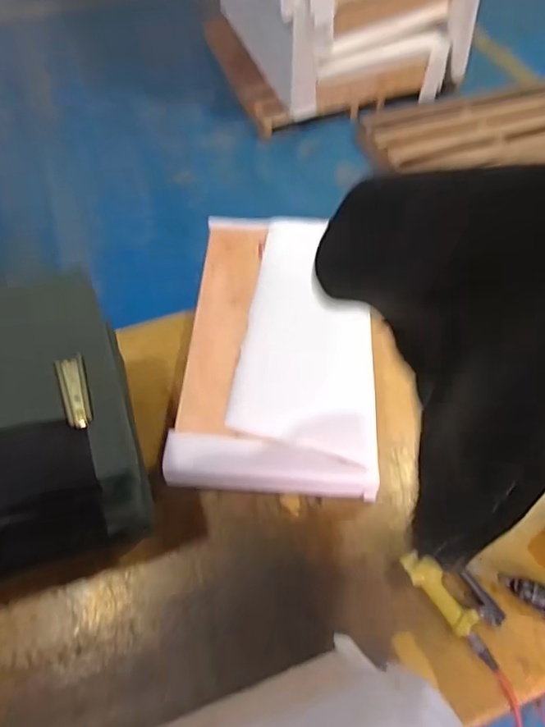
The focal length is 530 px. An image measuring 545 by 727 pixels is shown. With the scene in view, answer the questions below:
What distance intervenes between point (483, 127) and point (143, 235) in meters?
1.669

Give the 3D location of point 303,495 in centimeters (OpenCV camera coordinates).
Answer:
(6.7, 28.5, 113.8)

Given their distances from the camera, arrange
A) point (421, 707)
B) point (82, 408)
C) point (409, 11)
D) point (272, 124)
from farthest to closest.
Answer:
point (272, 124), point (409, 11), point (82, 408), point (421, 707)

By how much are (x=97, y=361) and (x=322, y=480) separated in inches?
20.47

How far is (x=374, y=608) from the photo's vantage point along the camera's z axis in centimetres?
101.5

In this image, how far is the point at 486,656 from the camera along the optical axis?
0.966 metres

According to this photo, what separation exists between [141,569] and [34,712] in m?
0.283

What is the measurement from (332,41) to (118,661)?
2.524m

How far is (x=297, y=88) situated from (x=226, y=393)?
6.372 ft

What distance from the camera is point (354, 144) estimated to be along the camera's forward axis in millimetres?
2716

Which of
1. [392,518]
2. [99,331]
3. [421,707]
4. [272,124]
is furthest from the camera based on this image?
[272,124]

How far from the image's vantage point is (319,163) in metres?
2.681

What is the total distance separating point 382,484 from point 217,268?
67.6 centimetres

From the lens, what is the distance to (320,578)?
3.397 feet

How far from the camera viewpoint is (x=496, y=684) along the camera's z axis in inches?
37.51

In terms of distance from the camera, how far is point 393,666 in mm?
757

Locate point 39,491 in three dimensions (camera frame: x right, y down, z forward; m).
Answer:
(-0.427, 0.236, 0.966)

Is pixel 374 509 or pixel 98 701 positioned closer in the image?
pixel 98 701

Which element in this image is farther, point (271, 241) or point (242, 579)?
point (271, 241)

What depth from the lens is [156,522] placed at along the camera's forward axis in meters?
1.091

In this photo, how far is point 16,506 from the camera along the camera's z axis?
0.961m

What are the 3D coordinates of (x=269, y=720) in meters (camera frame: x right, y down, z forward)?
(-0.004, 0.514, 0.758)

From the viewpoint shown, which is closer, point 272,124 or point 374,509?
point 374,509
